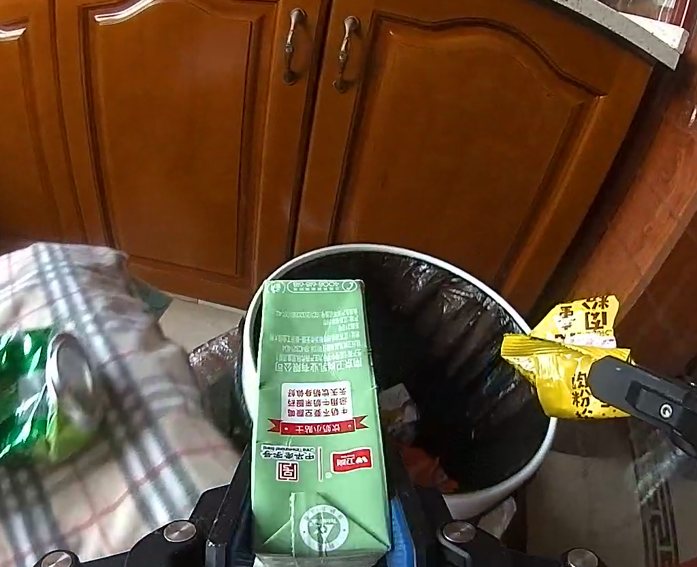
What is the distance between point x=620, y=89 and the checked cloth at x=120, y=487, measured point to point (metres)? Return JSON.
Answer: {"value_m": 0.703}
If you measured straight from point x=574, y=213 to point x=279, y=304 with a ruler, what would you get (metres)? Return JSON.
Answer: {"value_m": 0.630}
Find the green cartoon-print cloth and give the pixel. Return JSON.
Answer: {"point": null}
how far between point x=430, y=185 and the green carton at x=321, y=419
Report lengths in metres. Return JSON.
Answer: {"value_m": 0.577}
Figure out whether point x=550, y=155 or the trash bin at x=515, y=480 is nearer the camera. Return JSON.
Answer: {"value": "trash bin at x=515, y=480"}
